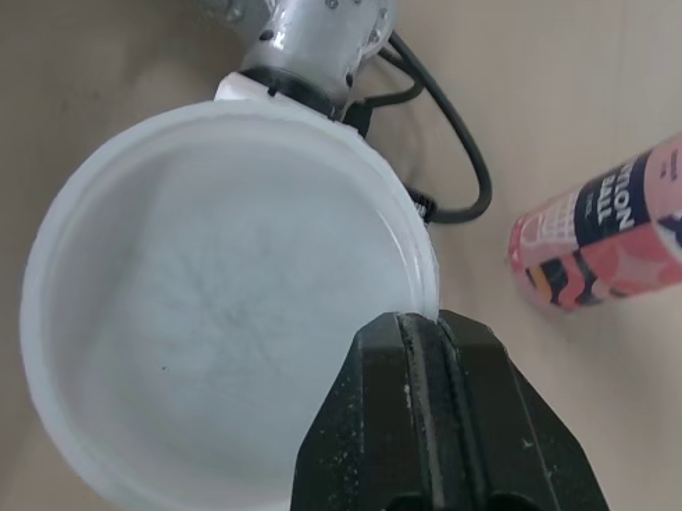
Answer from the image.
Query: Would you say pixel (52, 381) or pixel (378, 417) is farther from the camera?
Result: Pixel (52, 381)
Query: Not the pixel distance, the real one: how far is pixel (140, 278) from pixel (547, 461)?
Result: Approximately 3.3 inches
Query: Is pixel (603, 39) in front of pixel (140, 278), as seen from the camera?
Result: Nope
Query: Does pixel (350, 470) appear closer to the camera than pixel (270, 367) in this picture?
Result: Yep
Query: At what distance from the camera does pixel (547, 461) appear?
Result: Approximately 2.3 inches
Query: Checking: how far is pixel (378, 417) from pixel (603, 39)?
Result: Approximately 17.1 inches
